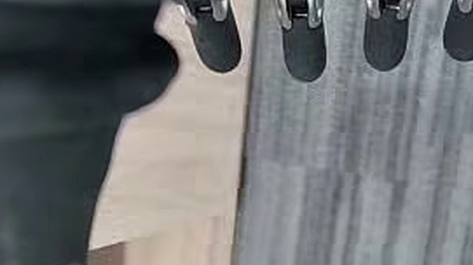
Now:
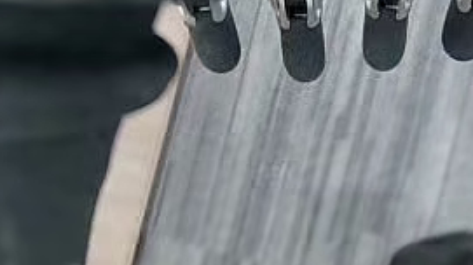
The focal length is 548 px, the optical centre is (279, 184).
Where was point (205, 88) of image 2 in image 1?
hidden
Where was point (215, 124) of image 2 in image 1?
hidden
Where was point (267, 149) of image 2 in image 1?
[358, 61]
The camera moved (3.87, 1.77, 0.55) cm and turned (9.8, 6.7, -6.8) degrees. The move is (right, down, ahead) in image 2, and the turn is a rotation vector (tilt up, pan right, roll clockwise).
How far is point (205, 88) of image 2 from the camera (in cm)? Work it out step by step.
Same point in image 1: hidden, so can't triangulate
Depth by eye ≈ 65.7 cm
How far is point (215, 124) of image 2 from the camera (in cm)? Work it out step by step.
Same point in image 1: hidden, so can't triangulate
Depth by eye ≈ 65.4 cm
